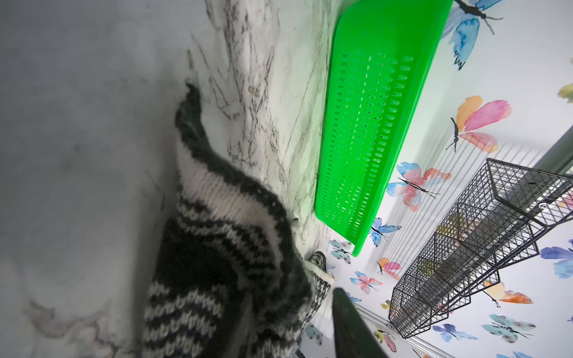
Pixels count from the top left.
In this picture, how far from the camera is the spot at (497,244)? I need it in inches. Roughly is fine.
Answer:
I'd estimate 18 in.
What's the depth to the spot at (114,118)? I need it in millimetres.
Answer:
Roughly 72 mm from the viewpoint.
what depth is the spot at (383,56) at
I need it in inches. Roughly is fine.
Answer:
The camera is 7 in from the spot at (383,56).
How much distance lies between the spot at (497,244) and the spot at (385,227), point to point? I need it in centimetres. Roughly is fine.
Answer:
Around 25 cm, point to point.
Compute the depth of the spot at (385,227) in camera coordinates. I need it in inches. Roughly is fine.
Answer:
It's about 25 in away.
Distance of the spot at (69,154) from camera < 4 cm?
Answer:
no
